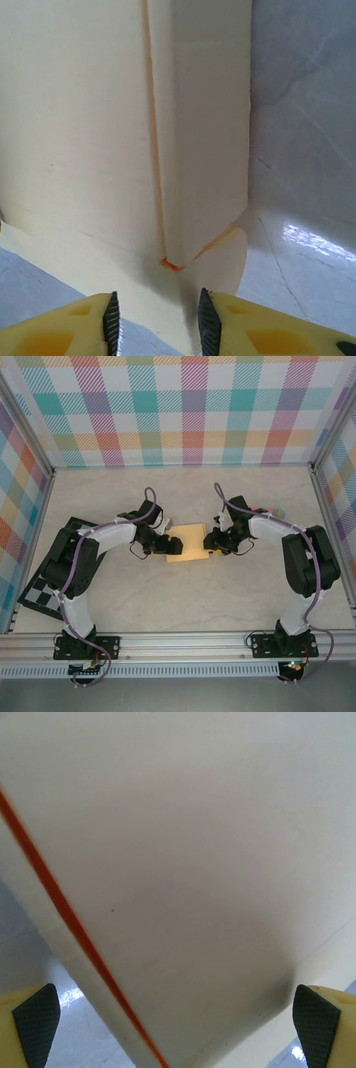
- Find the distance between the raised side panel seen at (208, 110) and the camera. Tell me briefly.
- About 0.079 m.
- Given 0.04 m, is the box seen at (41, 110) nearer the camera than that?
- No.
- distance the box seen at (41, 110) and the raised side panel seen at (208, 110)
Tell me briefly.
- Estimated: 0.048 m.
